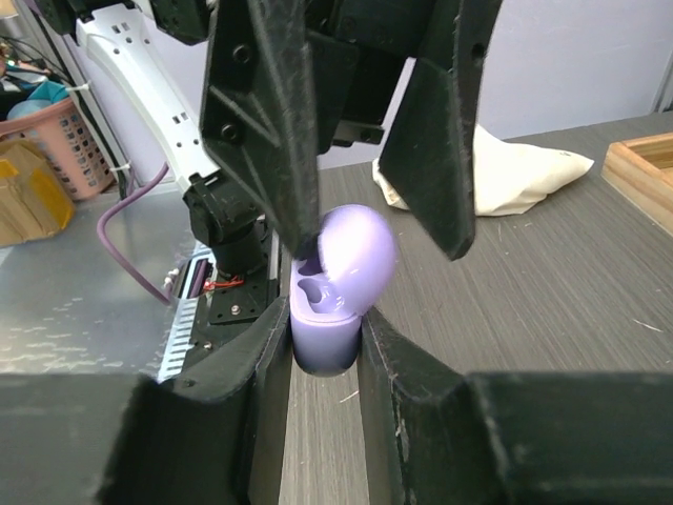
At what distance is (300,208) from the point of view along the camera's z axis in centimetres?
12.6

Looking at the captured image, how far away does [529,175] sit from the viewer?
1.817 ft

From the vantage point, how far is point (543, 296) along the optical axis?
1.487 feet

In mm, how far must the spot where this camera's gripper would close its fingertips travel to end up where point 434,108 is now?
89

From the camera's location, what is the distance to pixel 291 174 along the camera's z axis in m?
0.128

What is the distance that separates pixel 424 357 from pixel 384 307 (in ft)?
1.277

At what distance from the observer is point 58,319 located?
540mm

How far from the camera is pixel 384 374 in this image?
7.9 cm

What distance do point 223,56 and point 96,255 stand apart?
0.596 meters

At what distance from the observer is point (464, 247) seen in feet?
0.492

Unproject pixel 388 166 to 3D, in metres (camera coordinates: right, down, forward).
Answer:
(0.027, -0.042, 0.192)

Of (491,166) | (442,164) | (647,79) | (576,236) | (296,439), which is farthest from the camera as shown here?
(647,79)

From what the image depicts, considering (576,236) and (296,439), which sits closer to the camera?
(296,439)

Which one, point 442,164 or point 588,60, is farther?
point 588,60

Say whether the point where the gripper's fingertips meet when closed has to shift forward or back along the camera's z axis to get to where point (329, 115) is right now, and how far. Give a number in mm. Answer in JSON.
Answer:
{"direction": "forward", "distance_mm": 34}

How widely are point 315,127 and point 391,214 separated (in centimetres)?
49.1

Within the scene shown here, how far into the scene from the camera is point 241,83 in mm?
155

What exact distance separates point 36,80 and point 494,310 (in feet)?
2.639

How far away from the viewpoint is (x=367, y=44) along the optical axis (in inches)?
6.62

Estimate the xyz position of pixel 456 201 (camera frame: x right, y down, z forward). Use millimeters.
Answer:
(46, -20, 151)

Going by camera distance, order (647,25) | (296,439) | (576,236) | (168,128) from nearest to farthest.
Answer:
(296,439) → (168,128) → (576,236) → (647,25)

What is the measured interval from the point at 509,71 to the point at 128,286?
71.0cm

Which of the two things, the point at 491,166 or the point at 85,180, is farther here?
the point at 85,180

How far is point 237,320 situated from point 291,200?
37.6 centimetres

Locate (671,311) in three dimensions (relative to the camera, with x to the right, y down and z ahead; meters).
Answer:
(0.345, 0.055, 0.413)

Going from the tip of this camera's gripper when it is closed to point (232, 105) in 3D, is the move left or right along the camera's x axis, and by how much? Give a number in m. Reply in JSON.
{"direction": "left", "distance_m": 0.035}

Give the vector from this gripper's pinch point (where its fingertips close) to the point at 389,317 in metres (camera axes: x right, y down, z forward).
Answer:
(0.068, 0.049, 0.314)
